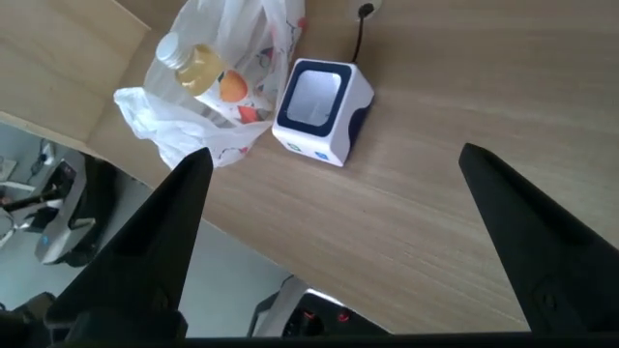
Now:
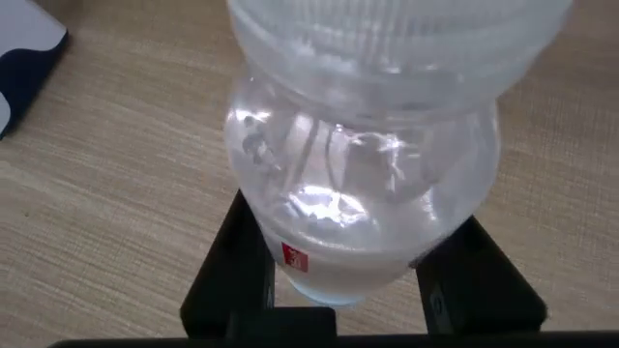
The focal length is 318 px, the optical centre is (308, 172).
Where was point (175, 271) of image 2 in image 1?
[460, 260]
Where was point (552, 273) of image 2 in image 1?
out of view
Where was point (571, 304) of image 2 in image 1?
out of view
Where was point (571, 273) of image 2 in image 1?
out of view
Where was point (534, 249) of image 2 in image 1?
out of view
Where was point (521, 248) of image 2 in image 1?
out of view
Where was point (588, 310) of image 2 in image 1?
out of view
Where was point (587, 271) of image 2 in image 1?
out of view
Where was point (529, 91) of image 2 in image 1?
out of view
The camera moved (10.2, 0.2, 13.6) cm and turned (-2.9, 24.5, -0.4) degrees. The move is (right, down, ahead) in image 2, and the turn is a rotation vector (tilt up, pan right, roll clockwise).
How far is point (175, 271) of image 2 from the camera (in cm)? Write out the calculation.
In image 1: (460, 260)
Lens distortion: small
Without the rotation = (460, 260) rotated by (2.9, -24.5, 0.4) degrees = (312, 236)
Disparity in x = 312 - 175 = 137 px
Pixels from centre = 312 - 308 = 4 px
Depth = (focal length · move right - pixels from centre · move ahead) / disparity = (318 · 10.2 - 4 · 13.6) / 137 = (3243.6 - 54.4) / 137 = 3189.2 / 137 = 23.3 cm
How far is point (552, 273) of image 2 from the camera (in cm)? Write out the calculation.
In image 1: out of view, so can't triangulate
Depth ≈ 22.1 cm
